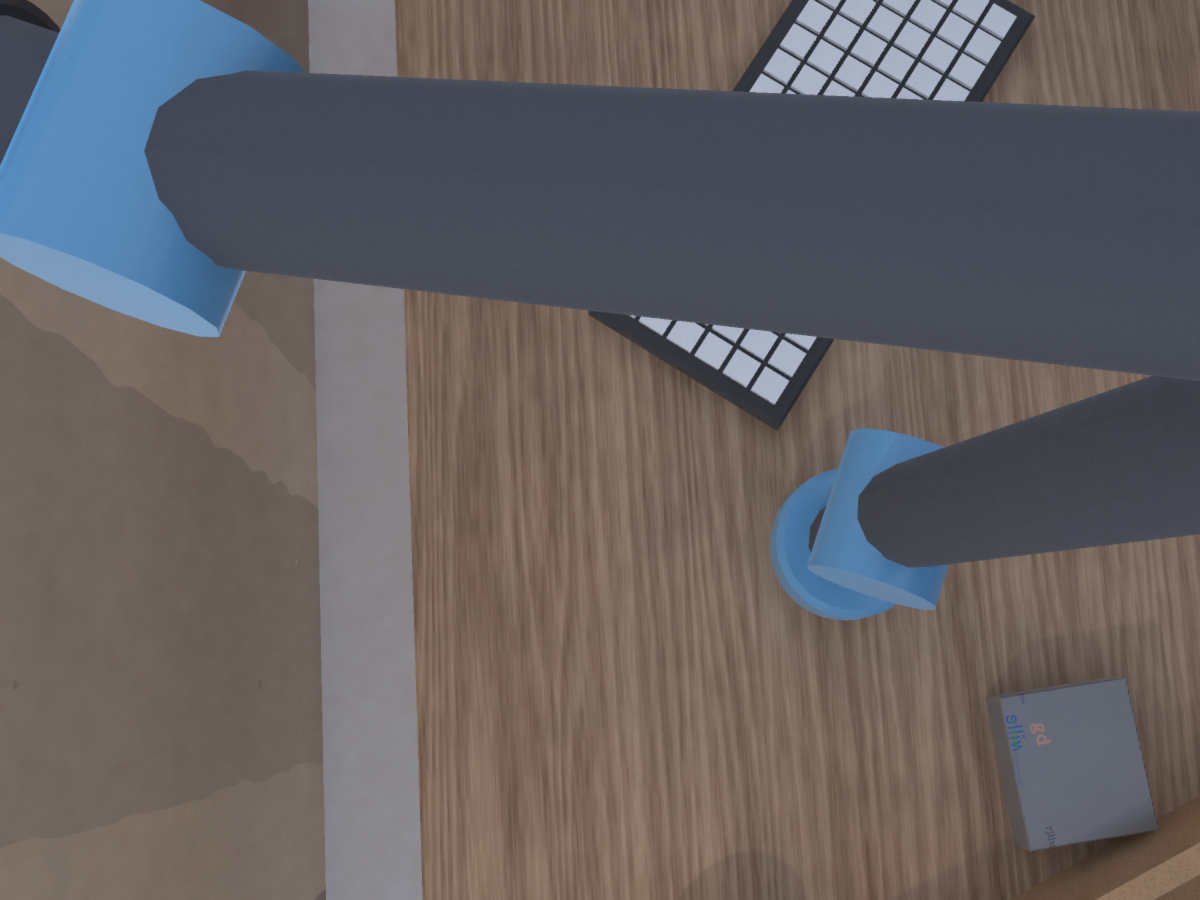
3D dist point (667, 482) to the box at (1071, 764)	10.6 in
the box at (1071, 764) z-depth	29.6 in
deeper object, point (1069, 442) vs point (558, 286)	point (1069, 442)
